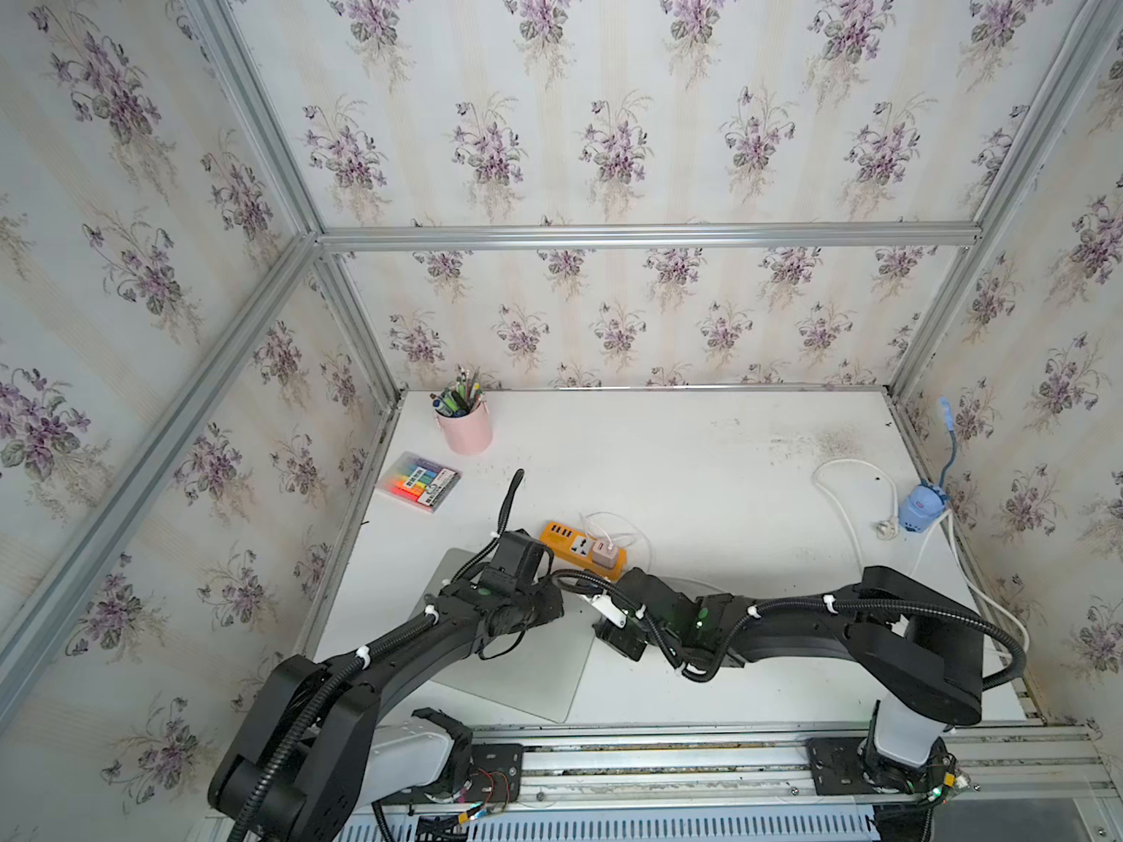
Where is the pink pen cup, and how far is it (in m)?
(472, 434), 1.062 m
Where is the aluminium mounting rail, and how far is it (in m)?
(1029, 759), 0.767 m
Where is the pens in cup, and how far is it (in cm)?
(457, 402), 102.2 cm
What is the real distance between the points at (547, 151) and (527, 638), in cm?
96.6
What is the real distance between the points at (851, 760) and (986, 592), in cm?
43.5
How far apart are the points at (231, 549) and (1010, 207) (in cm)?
135.0
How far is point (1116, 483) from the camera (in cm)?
74.2
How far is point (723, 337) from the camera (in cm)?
117.6
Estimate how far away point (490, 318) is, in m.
1.122
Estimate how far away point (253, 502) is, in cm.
81.7
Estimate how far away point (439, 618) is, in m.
0.557
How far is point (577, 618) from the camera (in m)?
0.880
